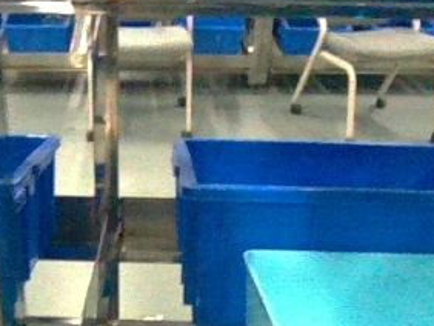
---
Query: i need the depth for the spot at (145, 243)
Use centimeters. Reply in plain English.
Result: The camera is 99.6 centimeters from the spot at (145, 243).
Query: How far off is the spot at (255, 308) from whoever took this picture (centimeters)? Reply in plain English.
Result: Approximately 62.0 centimeters.
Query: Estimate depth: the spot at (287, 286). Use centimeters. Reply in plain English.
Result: The camera is 69.5 centimeters from the spot at (287, 286).
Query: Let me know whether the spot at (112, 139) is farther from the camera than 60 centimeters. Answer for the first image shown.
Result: Yes
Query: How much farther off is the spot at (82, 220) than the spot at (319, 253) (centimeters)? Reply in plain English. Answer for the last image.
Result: 30.5 centimeters.
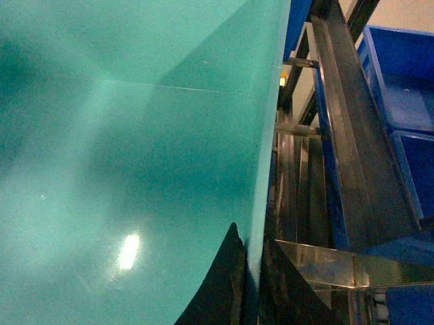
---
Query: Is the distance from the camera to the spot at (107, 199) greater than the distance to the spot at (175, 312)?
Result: Yes
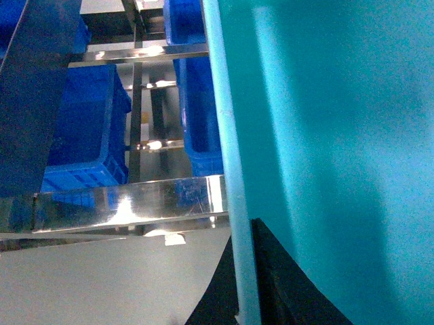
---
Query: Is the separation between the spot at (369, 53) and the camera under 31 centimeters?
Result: Yes
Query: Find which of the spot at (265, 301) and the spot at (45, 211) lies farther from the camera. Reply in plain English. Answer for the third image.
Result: The spot at (45, 211) is further away.
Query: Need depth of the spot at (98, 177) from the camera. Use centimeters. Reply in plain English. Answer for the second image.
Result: Roughly 19.7 centimeters from the viewpoint.
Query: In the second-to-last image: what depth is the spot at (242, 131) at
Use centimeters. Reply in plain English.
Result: I'd estimate 20.7 centimeters.
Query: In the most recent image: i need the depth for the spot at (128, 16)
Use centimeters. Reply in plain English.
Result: Its depth is about 85.3 centimeters.
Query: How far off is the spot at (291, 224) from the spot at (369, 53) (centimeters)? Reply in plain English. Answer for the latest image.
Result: Best guess: 11.8 centimeters.
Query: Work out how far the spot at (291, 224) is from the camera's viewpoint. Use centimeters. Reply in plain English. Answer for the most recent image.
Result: Depth: 15.0 centimeters.
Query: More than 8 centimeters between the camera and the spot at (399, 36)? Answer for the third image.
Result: Yes
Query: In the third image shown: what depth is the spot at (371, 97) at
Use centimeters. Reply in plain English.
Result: 16.5 centimeters.
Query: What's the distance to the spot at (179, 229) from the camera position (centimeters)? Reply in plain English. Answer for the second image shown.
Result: About 17.8 centimeters.
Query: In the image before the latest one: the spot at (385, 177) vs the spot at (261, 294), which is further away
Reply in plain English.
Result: The spot at (385, 177) sits farther back.
